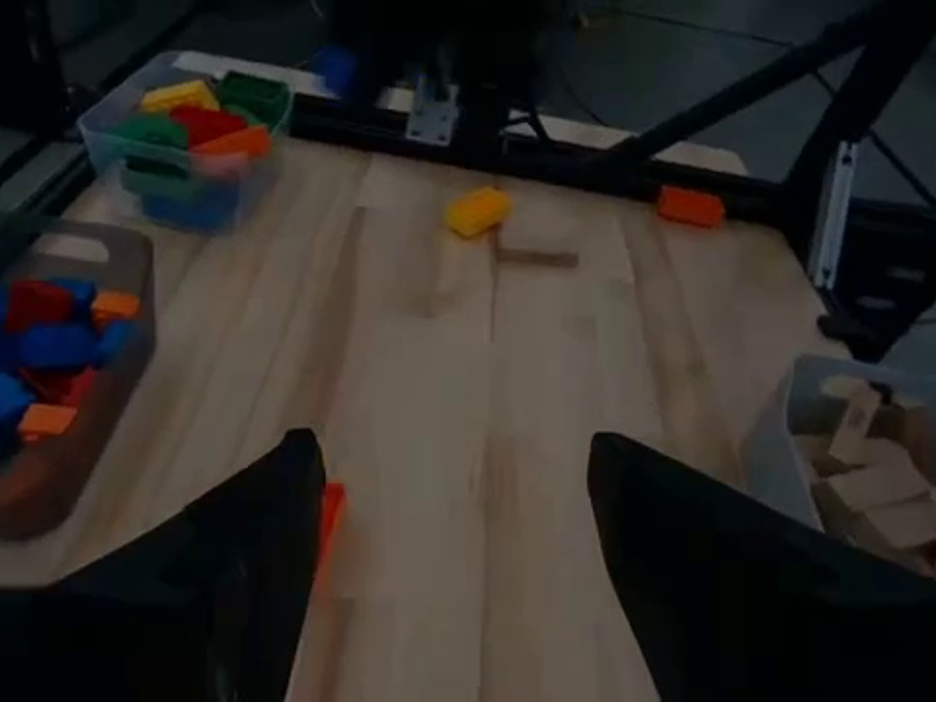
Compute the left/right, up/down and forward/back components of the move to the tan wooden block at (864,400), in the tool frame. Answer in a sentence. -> Measured from the fingertips in the gripper's own frame, the tan wooden block at (864,400) lies 29.7 cm right, 11.6 cm down and 29.1 cm forward.
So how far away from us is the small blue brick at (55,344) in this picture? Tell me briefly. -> Somewhere near 39.5 cm.
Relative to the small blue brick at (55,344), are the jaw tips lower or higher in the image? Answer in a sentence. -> The jaw tips are lower in the image.
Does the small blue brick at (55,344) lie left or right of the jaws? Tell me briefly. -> Confirmed: left.
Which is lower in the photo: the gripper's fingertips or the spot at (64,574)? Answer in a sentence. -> The spot at (64,574) is lower in the photo.
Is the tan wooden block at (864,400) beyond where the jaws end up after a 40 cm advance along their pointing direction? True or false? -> false
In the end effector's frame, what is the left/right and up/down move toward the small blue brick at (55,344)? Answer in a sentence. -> Move the gripper 23.3 cm left and 7.2 cm down.
